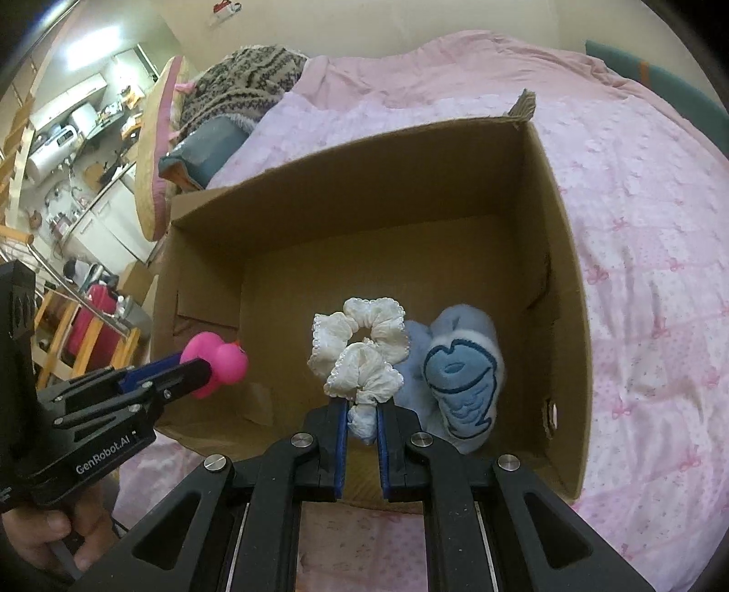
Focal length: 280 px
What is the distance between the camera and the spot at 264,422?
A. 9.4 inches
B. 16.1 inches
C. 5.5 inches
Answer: A.
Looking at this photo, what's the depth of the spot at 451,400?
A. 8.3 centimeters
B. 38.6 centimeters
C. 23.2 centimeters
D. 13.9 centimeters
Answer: D.
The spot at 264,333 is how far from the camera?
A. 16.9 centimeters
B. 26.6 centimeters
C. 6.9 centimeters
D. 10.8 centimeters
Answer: B.
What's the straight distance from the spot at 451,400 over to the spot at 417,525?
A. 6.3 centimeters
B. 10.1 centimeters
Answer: B.
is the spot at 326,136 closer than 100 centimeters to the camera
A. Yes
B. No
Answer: A.
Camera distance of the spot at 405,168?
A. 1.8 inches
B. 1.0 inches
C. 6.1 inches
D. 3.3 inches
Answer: C.
